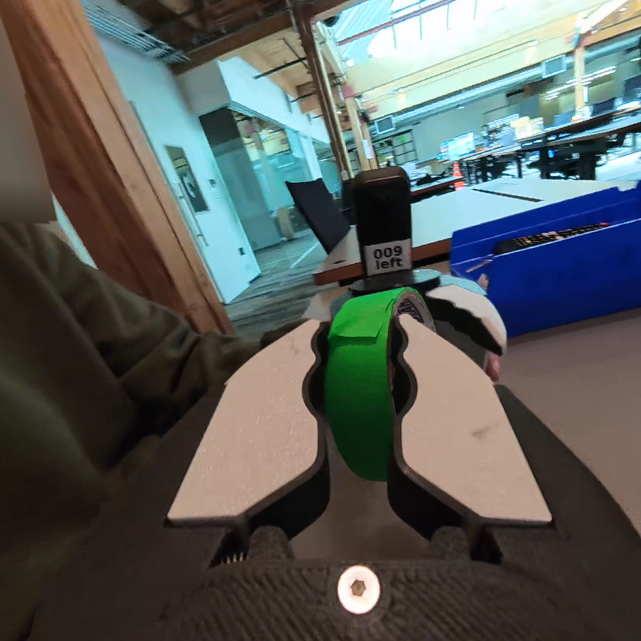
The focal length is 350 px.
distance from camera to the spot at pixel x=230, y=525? It's 6.2 centimetres away.
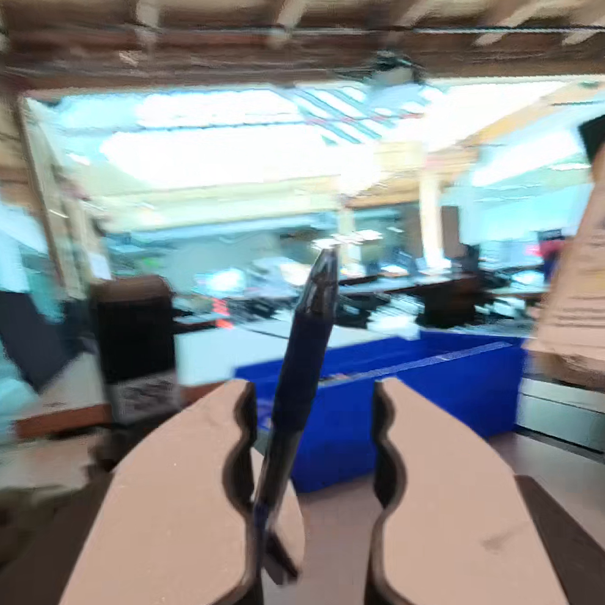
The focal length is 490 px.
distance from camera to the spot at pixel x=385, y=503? It's 9.8 centimetres away.
